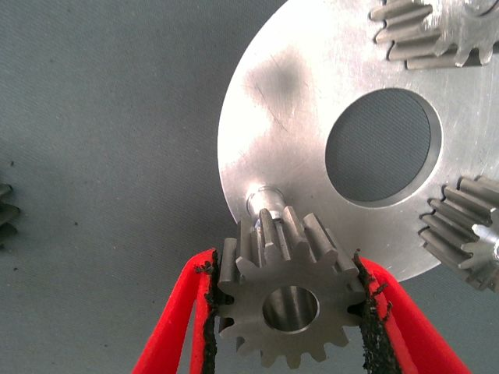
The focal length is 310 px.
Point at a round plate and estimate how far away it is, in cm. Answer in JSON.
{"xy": [314, 60], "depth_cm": 11.8}
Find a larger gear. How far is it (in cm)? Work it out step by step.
Pixel: (284, 280)
Endpoints: (222, 290), (360, 283)
Size in the image = √((360 - 222)² + (290 - 283)²) = 138 px
True size ≈ 3.8 cm
Distance = focal length · true size / size in the image = 310 · 3.8 / 138 = 8.5 cm
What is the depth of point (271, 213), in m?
0.11
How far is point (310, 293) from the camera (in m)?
0.09
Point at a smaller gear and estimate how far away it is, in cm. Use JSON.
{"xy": [461, 234], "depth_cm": 12.7}
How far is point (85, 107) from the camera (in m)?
0.12
